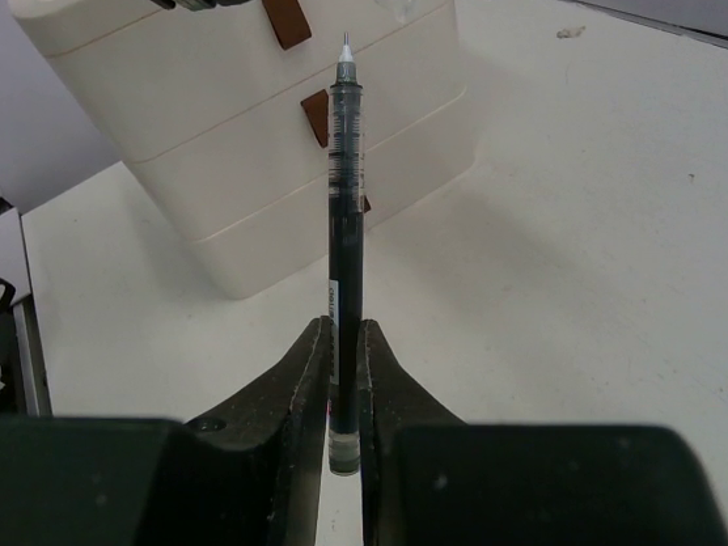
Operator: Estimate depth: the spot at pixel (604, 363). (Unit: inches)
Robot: 12.9in
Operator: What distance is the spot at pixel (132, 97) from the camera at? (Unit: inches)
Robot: 12.2in
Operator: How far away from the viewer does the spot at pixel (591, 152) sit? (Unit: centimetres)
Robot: 45.5cm
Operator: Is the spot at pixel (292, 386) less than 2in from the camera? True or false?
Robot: false
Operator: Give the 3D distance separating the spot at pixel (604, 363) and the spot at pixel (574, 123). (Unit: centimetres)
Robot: 25.8cm
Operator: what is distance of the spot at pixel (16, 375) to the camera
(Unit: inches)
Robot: 17.8in
